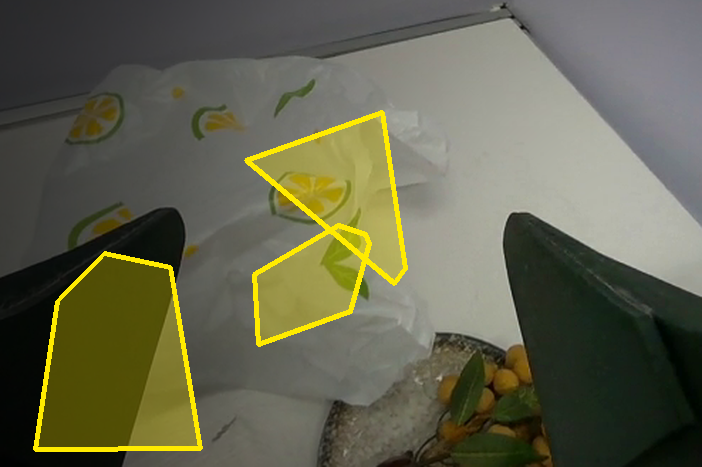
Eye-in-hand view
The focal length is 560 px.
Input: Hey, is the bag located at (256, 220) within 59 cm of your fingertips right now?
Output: yes
